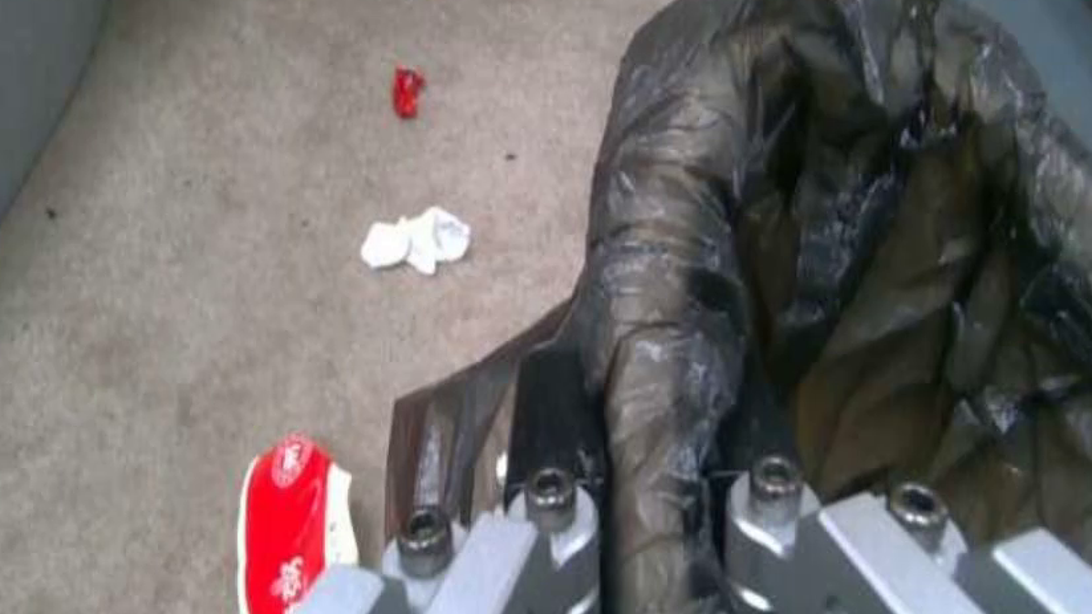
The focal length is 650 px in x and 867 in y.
Query: How much does the tissue wad measure along its longest side? Reply in plain English.
Result: Roughly 4.6 in at its longest.
Query: What's the camera depth reading for the tissue wad? Reply in plain English.
Result: About 27.8 in from the camera.
